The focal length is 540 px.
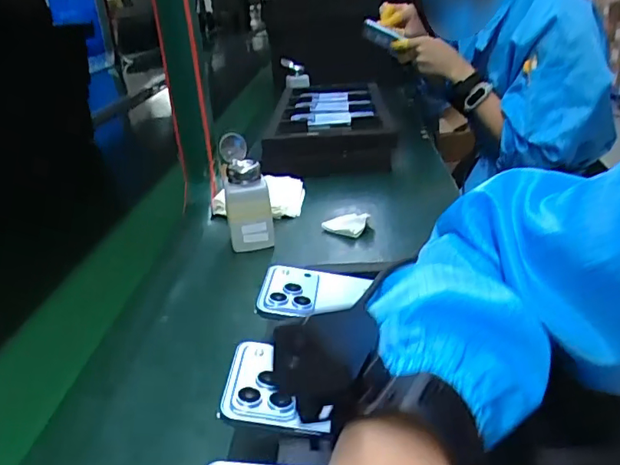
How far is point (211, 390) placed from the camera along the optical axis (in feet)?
1.410

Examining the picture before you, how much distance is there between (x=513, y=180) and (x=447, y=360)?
150 mm

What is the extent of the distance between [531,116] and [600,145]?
6.84 inches

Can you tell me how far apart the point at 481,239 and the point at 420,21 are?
2.610 feet

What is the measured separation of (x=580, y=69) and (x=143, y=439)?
2.565ft

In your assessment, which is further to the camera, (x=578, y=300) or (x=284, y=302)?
(x=284, y=302)

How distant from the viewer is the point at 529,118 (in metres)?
0.858

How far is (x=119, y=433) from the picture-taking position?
38.2cm

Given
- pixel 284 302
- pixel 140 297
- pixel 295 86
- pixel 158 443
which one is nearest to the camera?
pixel 158 443

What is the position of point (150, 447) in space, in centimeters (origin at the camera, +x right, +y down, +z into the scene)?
(-11.1, 15.0, 37.3)

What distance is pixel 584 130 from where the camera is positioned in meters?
0.863

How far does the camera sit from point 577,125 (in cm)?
83.6

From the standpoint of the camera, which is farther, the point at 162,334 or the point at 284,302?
the point at 162,334

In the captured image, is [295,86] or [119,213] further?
[119,213]

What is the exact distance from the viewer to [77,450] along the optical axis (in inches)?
14.57

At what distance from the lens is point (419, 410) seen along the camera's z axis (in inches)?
8.19

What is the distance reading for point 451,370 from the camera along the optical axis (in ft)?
0.795

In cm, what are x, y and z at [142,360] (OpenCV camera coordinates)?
(-14.3, 10.9, 45.7)

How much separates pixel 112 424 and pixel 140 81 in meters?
2.247

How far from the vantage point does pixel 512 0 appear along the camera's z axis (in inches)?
34.04

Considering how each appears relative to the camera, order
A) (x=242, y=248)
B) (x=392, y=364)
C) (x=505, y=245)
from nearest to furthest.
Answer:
1. (x=392, y=364)
2. (x=505, y=245)
3. (x=242, y=248)

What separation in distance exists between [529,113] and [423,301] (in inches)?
27.58

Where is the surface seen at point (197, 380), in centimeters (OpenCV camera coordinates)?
(-9.2, 12.2, 44.0)
